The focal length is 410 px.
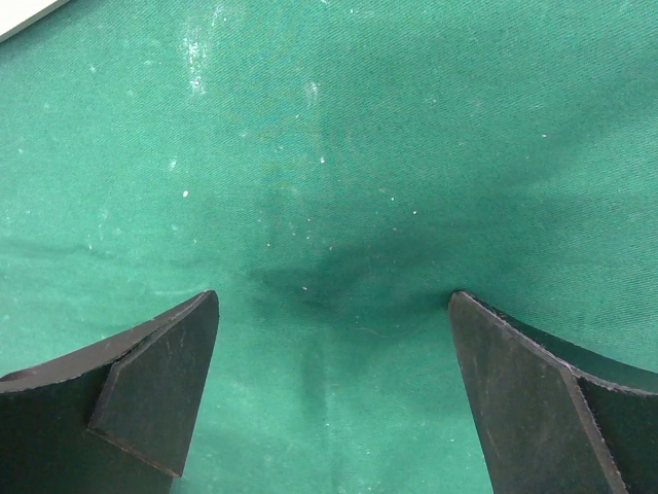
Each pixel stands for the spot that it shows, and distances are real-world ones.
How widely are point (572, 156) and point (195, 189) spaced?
132 millimetres

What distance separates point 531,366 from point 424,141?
0.08 m

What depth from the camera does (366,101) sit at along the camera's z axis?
13.0 cm

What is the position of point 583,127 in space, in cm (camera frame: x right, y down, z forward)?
(7.3, -3.7, 11.8)

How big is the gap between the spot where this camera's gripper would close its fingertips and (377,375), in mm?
44

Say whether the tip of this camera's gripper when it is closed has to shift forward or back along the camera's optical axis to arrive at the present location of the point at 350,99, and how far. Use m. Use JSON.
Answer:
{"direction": "back", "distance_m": 0.018}

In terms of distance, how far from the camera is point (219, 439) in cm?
21.2

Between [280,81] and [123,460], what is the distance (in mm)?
116

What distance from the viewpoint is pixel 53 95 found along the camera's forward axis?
0.16 metres

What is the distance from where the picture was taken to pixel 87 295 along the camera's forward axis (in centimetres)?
19.5

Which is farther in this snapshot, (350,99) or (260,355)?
(260,355)

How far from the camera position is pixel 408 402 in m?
0.17

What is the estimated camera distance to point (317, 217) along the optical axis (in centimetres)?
15.0

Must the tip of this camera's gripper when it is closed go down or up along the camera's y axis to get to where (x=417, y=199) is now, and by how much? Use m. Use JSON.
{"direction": "up", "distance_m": 0.036}

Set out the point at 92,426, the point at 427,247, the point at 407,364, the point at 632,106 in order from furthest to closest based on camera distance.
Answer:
the point at 407,364
the point at 427,247
the point at 632,106
the point at 92,426

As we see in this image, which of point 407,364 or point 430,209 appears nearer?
point 430,209

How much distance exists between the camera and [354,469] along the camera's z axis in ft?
0.64

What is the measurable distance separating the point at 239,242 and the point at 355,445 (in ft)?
0.36

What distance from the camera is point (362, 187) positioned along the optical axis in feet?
0.47

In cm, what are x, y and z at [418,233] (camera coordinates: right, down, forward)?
(2.9, -0.7, 14.3)

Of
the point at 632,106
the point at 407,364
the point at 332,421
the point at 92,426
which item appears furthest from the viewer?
the point at 332,421

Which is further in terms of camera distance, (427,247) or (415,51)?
(427,247)

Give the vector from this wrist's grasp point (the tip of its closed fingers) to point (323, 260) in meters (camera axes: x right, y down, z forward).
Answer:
(-0.004, -0.015, 0.007)

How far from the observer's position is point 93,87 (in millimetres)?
153

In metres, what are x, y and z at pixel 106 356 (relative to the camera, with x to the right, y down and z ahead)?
(-0.049, 0.022, 0.085)

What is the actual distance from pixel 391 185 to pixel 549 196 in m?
0.05

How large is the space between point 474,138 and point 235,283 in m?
0.11
